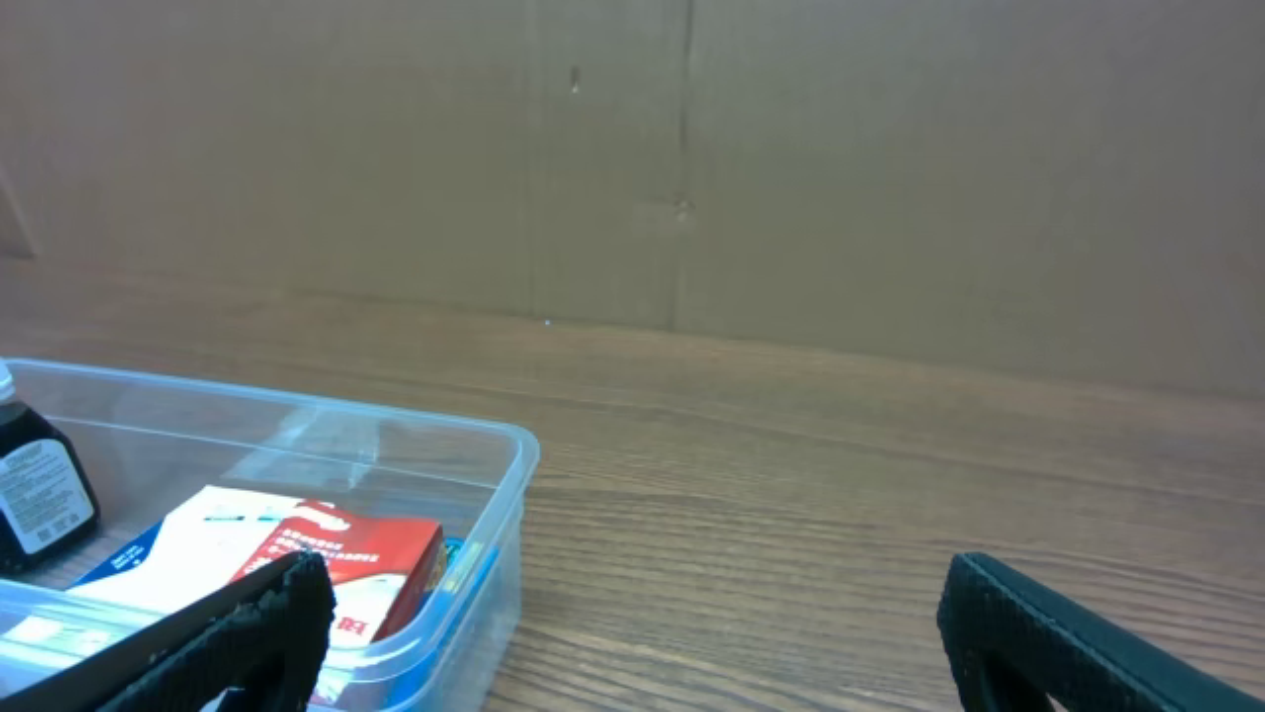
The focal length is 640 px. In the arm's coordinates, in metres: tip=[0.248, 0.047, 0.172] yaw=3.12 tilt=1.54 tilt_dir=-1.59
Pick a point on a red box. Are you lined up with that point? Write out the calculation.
Red box: at (358, 564)
Going straight down, the gripper lands: below the image
Error right in the image ≈ -0.109 m
Error up in the image ≈ 0.126 m
Image right, in the arm's axes = (cos(yaw), sin(yaw)) = (cos(3.12), sin(3.12)) = (-1.000, 0.022)
Image up, in the arm's axes = (-sin(yaw), cos(yaw)) = (-0.022, -1.000)
Move = error right × image right + error up × image up = -0.109 × (-1.000, 0.022) + 0.126 × (-0.022, -1.000) = (0.106, -0.128) m
New position = tip + move = (0.248, 0.047) + (0.106, -0.128) = (0.354, -0.081) m
Distance to move = √(0.106² + (-0.128)²) = 0.166 m
Lined up (within 0.02 m)? 0.166 ≥ 0.02, so no
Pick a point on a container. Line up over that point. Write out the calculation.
Container: at (505, 519)
Going straight down, the gripper lands: below the image
Error right in the image ≈ -0.045 m
Error up in the image ≈ 0.118 m
Image right, in the arm's axes = (cos(yaw), sin(yaw)) = (cos(3.12), sin(3.12)) = (-1.000, 0.022)
Image up, in the arm's axes = (-sin(yaw), cos(yaw)) = (-0.022, -1.000)
Move = error right × image right + error up × image up = -0.045 × (-1.000, 0.022) + 0.118 × (-0.022, -1.000) = (0.042, -0.119) m
New position = tip + move = (0.248, 0.047) + (0.042, -0.119) = (0.290, -0.072) m
Distance to move = √(0.042² + (-0.119)²) = 0.126 m
Already lined up (within 0.02 m)? 0.126 ≥ 0.02, so no
